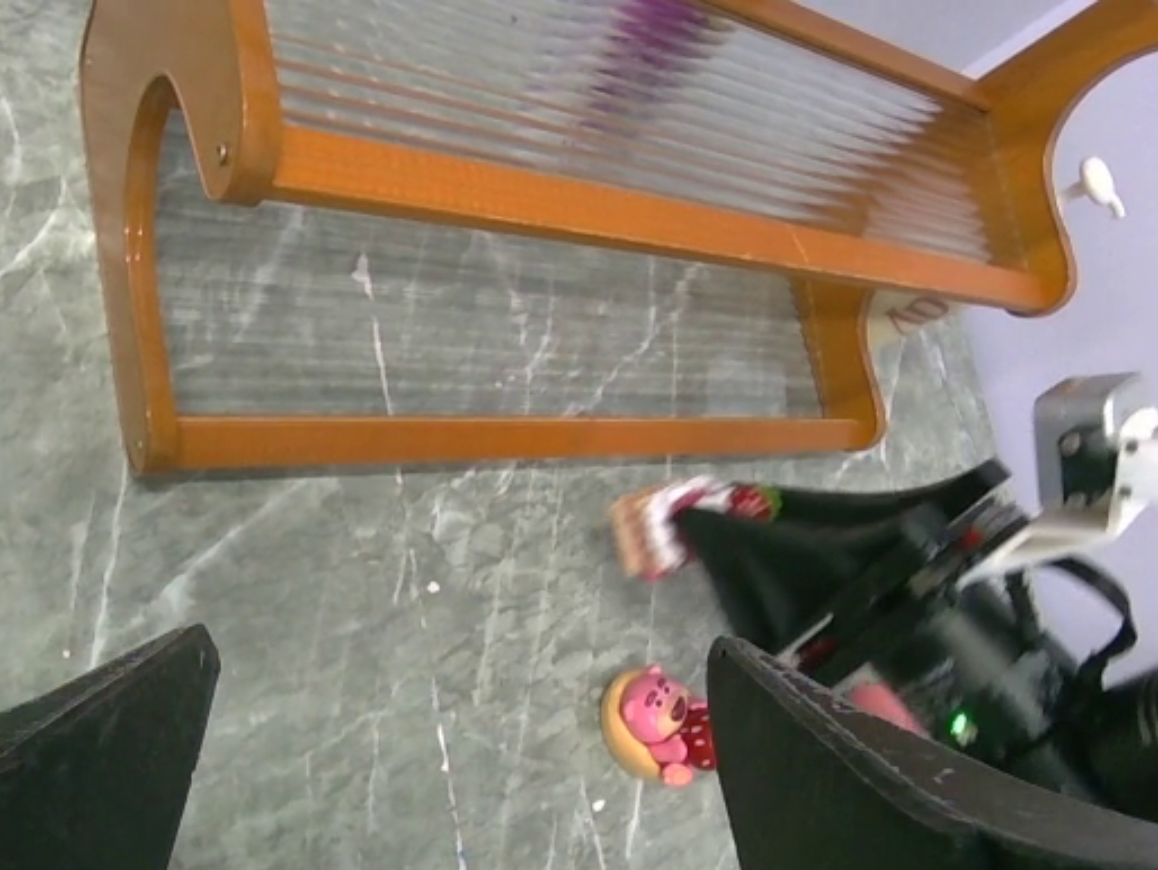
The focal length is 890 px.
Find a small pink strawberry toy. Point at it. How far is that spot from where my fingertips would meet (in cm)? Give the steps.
Where the fingertips would meet: at (455, 651), depth ≈ 14.9 cm
Small pink strawberry toy: at (656, 722), depth ≈ 44.3 cm
Ahead = object depth − fingertip depth = 44.3 − 14.9 = 29.4 cm
Right of the fingertips ≈ 8.9 cm
Down from the fingertips ≈ 7.0 cm
Total distance = √(ahead² + right² + down²) = √(29.4² + 8.9² + 7.0²) = 31.5 cm
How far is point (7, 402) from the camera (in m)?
0.342
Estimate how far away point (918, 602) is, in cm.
31.5
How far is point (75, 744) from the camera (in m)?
0.102
